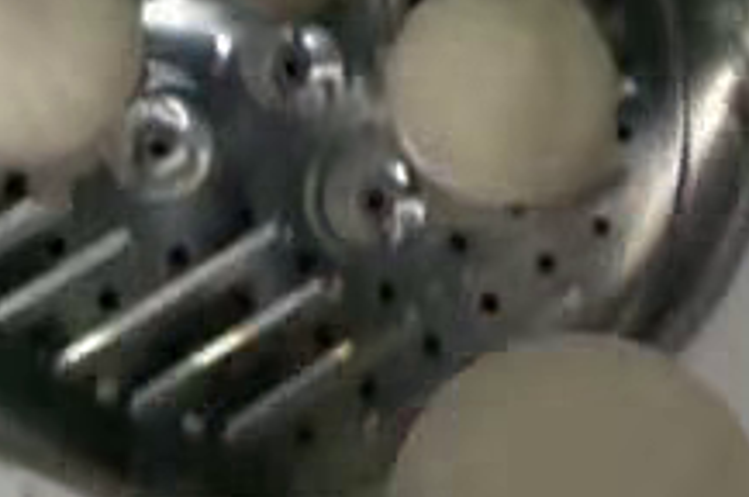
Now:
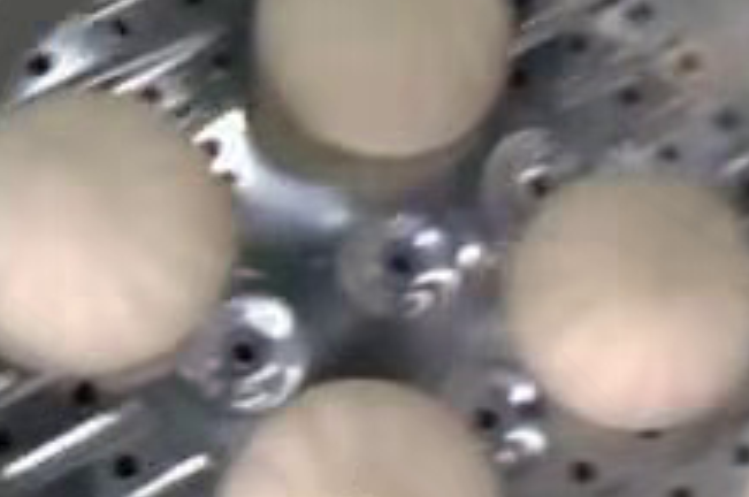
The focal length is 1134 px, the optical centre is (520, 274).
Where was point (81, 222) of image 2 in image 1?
[1, 24]
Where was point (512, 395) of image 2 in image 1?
[396, 177]
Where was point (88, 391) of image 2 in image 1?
[18, 184]
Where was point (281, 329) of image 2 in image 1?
[186, 122]
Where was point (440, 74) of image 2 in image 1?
out of view
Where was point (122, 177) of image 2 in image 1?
out of view
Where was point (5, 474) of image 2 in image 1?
out of view
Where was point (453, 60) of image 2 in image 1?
out of view
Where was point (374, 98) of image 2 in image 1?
out of view
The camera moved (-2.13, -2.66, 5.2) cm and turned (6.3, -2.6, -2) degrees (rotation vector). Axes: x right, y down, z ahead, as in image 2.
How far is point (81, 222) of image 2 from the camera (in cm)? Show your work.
Match in image 1: (1, 24)
Lens distortion: small
Corrected for the turn = (1, 24) rotated by (-6.3, 2.6, 2) degrees = (77, 139)
Disparity in y = 139 − 222 = -83 px
Pixels from centre = 139 − 274 = -135 px
Depth = (focal length × move down − pixels from centre × move ahead) / disparity = (1134 × (-2.66) − (-135) × 5.2) / (-83) = (-3016.44 − (-702)) / (-83) = -2314.44 / (-83) = 27.9 cm
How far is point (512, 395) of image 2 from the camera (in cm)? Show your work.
Match in image 1: (396, 177)
Lens distortion: small
Corrected for the turn = (396, 177) rotated by (-6.3, 2.6, 2) degrees = (449, 299)
Disparity in y = 299 − 395 = -96 px
Pixels from centre = 299 − 274 = 25 px
Depth = (focal length × move down − pixels from centre × move ahead) / disparity = (1134 × (-2.66) − 25 × 5.2) / (-96) = (-3016.44 − 130) / (-96) = -3146.44 / (-96) = 32.8 cm
